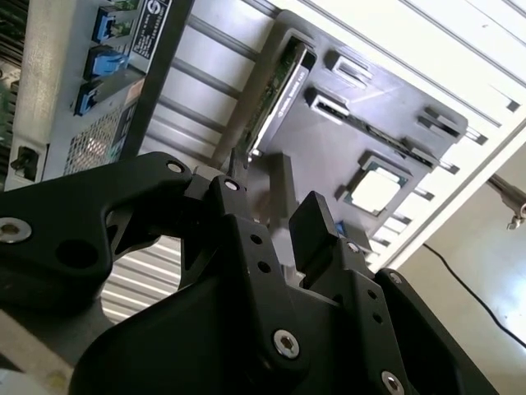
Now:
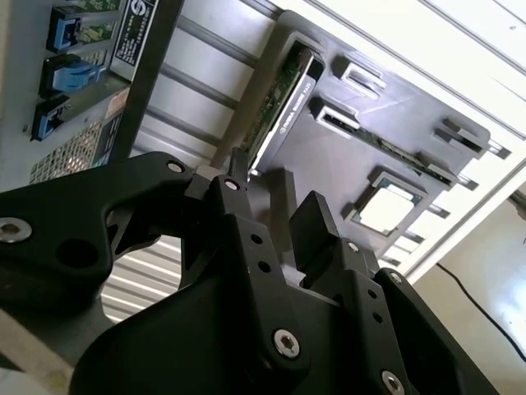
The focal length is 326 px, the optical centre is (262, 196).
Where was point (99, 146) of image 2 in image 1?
[118, 129]
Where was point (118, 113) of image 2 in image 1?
[134, 101]
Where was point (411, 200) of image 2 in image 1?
[397, 182]
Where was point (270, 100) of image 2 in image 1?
[270, 89]
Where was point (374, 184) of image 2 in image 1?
[364, 167]
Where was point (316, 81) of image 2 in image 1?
[309, 70]
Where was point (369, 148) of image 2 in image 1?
[358, 133]
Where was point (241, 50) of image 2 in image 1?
[243, 45]
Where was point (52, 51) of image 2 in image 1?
[96, 42]
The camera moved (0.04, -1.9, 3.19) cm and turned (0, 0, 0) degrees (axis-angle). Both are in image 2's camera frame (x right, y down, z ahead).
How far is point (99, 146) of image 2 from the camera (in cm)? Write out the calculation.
In image 1: (118, 129)
Lens distortion: small
Without the rotation = (118, 129) rotated by (0, 0, 0) degrees = (118, 129)
Shift in x = 118 - 99 = 19 px
Pixels from centre = 118 - 262 = -144 px
Depth = (focal length × move right - pixels from centre × move ahead) / shift = (326 × 0.04 - (-144) × 3.19) / 19 = (13.04 - (-459.36)) / 19 = 472.4 / 19 = 24.9 cm
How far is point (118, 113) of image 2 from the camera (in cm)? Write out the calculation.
In image 1: (134, 101)
Lens distortion: small
Without the rotation = (134, 101) rotated by (0, 0, 0) degrees = (134, 101)
Shift in x = 134 - 118 = 16 px
Pixels from centre = 134 - 262 = -128 px
Depth = (focal length × move right - pixels from centre × move ahead) / shift = (326 × 0.04 - (-128) × 3.19) / 16 = (13.04 - (-408.32)) / 16 = 421.36 / 16 = 26.3 cm
